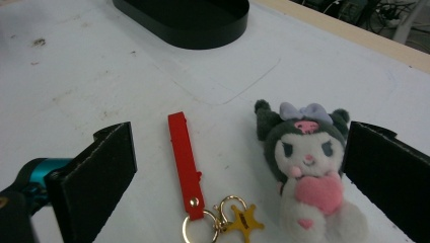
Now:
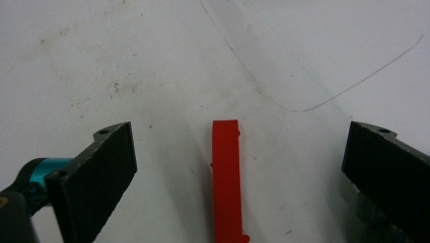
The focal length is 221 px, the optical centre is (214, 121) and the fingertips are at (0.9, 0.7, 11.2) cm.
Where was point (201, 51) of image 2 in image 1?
[157, 87]
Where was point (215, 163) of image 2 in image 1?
[173, 139]
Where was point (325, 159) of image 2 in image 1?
[240, 125]
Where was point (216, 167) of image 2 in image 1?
[174, 141]
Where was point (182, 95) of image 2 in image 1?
[148, 110]
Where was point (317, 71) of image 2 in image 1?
[227, 83]
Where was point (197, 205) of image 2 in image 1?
[165, 165]
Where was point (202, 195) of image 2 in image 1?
[167, 159]
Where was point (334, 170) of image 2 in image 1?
[247, 130]
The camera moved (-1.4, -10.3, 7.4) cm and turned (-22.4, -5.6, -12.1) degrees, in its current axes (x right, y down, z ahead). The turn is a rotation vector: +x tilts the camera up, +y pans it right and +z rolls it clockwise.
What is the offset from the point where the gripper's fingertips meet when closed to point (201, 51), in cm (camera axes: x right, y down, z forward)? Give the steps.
Same point in image 1: (157, 87)
Lens distortion: small
With the camera's turn undone = (157, 87) rotated by (22.4, 5.6, 12.1) degrees = (192, -22)
Disparity in y = -22 - 51 = -73 px
Pixels from centre = -22 - 121 = -143 px
Depth = (focal length · move down - pixels from centre · move ahead) / disparity = (221 · (-10.3) - (-143) · 7.4) / (-73) = (-2276.3 - (-1058.2)) / (-73) = -1218.1 / (-73) = 16.7 cm
Right of the camera = (x - centre x) · depth / focal length = (201 - 214) · 16.7 / 221 = -1.0 cm
Down from the camera = (y - centre y) · depth / focal length = (51 - 121) · 16.7 / 221 = -5.3 cm
From the fingertips = (right, down, depth) - fingertips = (-1.0, -5.3, 16.7) - (0.9, 0.7, 11.2) = (-1.9, -6.0, 5.5) cm
If I closed now, would that point be between the fingertips? no
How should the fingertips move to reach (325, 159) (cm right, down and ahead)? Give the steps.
Same point in image 1: (240, 125)
Lens distortion: small
With the camera's turn undone = (240, 125) rotated by (22.4, 5.6, 12.1) degrees = (273, 43)
Disparity in y = 43 - 159 = -116 px
Pixels from centre = 43 - 121 = -78 px
Depth = (focal length · move down - pixels from centre · move ahead) / disparity = (221 · (-10.3) - (-78) · 7.4) / (-116) = (-2276.3 - (-577.2)) / (-116) = -1699.1 / (-116) = 14.6 cm
Right of the camera = (x - centre x) · depth / focal length = (325 - 214) · 14.6 / 221 = 7.3 cm
Down from the camera = (y - centre y) · depth / focal length = (159 - 121) · 14.6 / 221 = 2.5 cm
From the fingertips = (right, down, depth) - fingertips = (7.3, 2.5, 14.6) - (0.9, 0.7, 11.2) = (6.4, 1.8, 3.4) cm
If I closed now, would that point be between the fingertips? no
